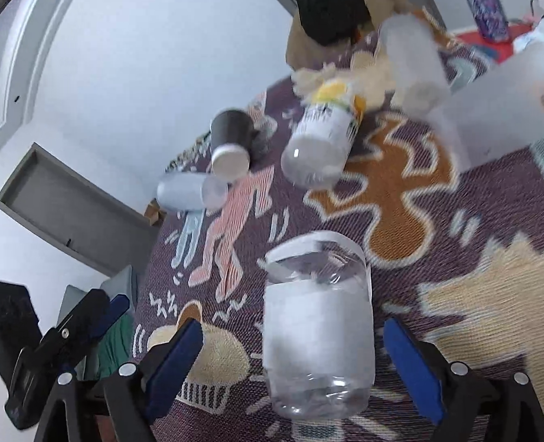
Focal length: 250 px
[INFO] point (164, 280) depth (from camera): 40.4 cm.
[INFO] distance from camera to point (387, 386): 12.1 cm.
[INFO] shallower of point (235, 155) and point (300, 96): Point (235, 155).
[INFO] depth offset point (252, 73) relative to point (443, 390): 148.6 cm.
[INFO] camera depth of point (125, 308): 21.4 cm.
